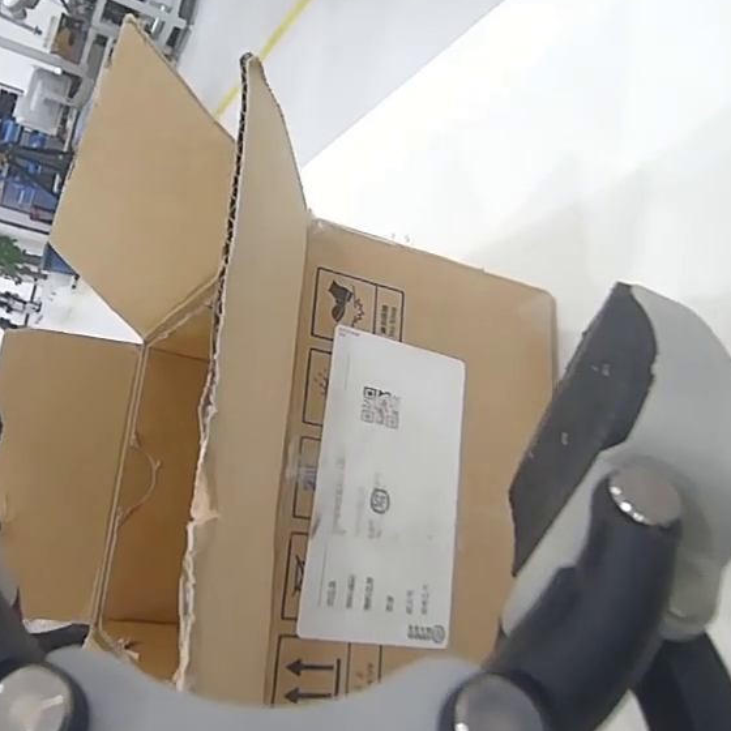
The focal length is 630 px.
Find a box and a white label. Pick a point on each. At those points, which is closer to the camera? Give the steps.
Box: pixel (153, 473), depth ≈ 52.3 cm
White label: pixel (385, 491), depth ≈ 26.6 cm
Depths: 26.6 < 52.3
Closer: white label
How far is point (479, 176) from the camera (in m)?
0.430
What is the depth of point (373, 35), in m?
2.078
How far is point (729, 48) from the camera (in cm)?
27.9
